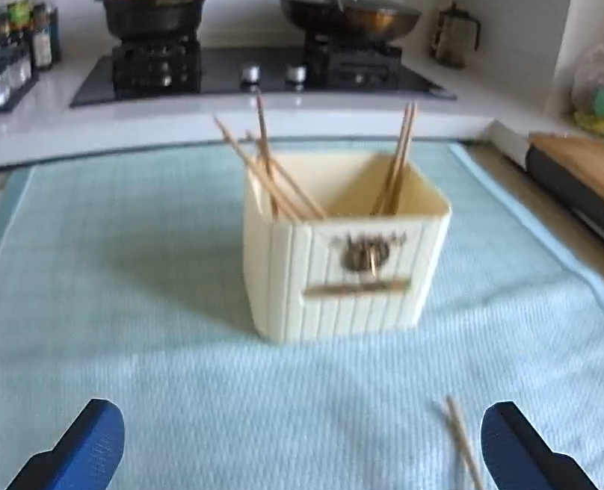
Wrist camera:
What distance separates the light blue mat near (170, 351) from the camera? [cm] 38.2 centimetres
If you stretched a string from the lidded wok near (350, 7) straight to the cream utensil holder near (347, 252), how long would it be? [cm] 66.6 centimetres
Next: depth of the lidded wok near (350, 7) minus depth of the cream utensil holder near (347, 252). [cm] 46.4 centimetres
What is the distance between the camera and the spot at (235, 17)? [cm] 115.0 centimetres
Pick the nearer of the spot at (238, 208) and the spot at (105, 113). the spot at (238, 208)
Camera-to-spot at (251, 14) range? [cm] 115.6 centimetres
How far does the red-lidded pot near (155, 4) lie from the point of view of this shot? [cm] 77.7 centimetres
Depth to the spot at (413, 294), please. [cm] 40.4 centimetres
